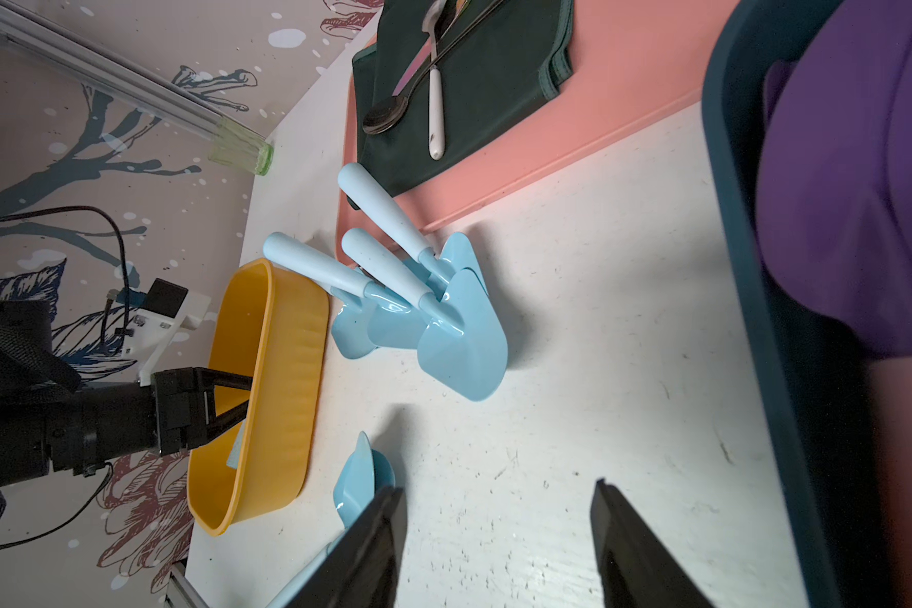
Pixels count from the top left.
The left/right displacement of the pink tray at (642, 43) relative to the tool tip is eight centimetres to the right.
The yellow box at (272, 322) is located thirty-one centimetres from the end effector's fingertips.
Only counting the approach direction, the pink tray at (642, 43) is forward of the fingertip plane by eighteen centimetres.
